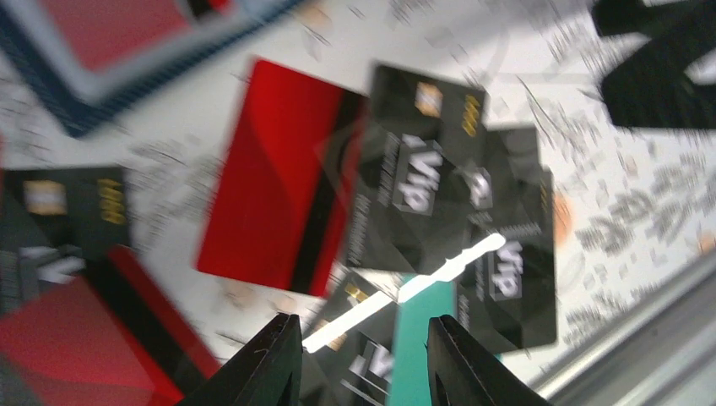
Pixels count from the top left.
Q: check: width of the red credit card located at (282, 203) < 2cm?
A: No
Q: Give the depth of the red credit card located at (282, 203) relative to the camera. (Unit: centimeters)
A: Around 14.5cm.
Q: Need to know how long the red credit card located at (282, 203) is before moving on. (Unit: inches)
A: My estimate is 3.3in.
